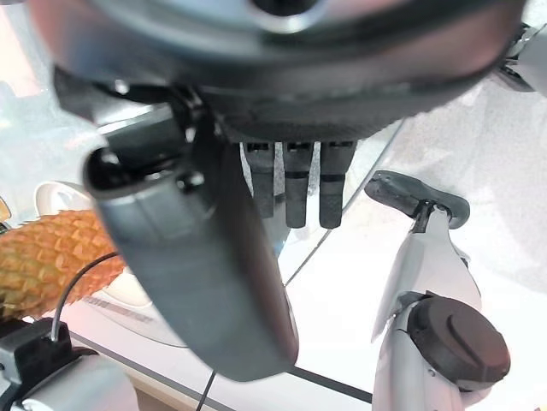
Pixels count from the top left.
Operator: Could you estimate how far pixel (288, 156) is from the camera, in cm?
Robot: 14.2 centimetres
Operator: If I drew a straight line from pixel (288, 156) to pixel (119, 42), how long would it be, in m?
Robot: 0.107 metres
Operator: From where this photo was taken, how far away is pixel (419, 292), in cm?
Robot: 29.3 centimetres
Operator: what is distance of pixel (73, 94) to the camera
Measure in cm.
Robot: 4.8 centimetres
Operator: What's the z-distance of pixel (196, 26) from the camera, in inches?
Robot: 1.5 inches
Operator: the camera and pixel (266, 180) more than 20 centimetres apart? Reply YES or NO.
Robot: NO
